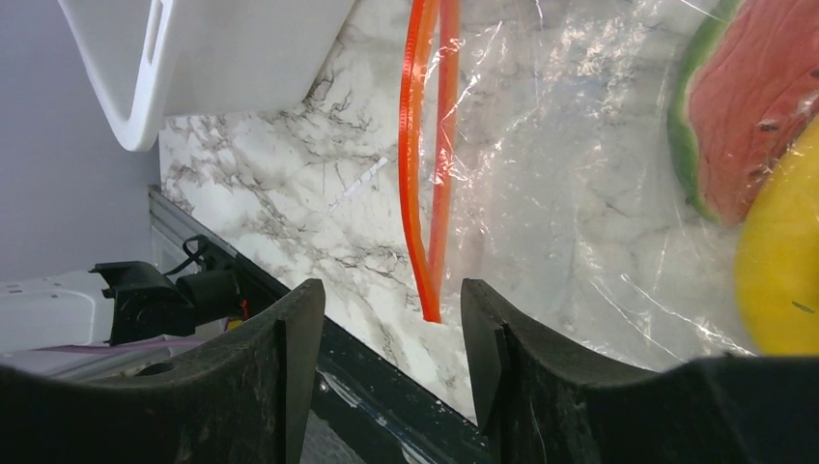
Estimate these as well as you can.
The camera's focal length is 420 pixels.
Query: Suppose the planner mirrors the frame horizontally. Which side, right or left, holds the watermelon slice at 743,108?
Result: Left.
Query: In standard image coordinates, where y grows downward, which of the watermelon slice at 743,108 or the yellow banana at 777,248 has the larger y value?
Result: The yellow banana.
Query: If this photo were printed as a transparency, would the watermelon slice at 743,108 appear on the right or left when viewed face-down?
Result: Left.
